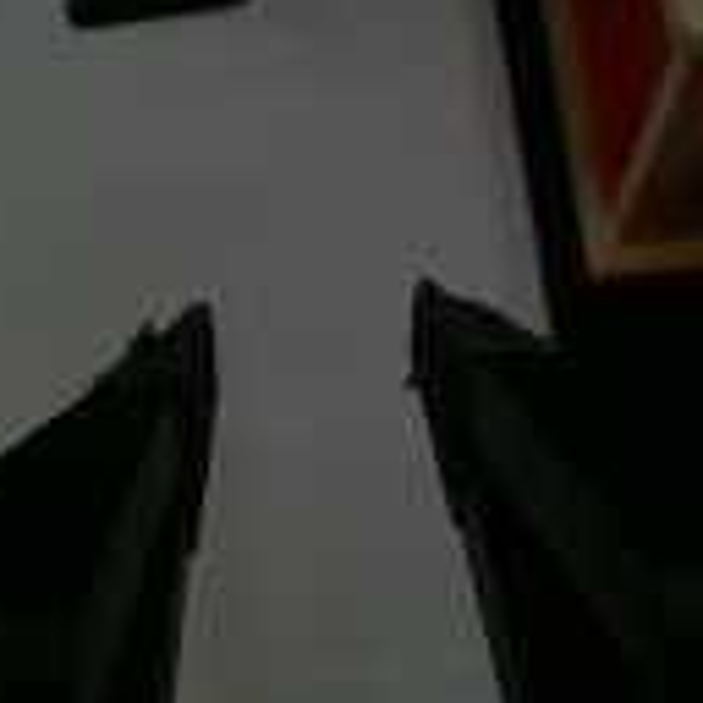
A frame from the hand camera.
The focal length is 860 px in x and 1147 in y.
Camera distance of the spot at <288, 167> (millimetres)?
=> around 309 millimetres
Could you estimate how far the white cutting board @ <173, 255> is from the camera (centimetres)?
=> around 30.0 centimetres
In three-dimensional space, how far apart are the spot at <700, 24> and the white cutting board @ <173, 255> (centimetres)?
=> around 17.5 centimetres
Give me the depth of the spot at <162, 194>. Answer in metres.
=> around 0.308 metres
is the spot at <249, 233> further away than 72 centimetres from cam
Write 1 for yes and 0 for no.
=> 0
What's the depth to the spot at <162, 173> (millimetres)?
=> around 311 millimetres
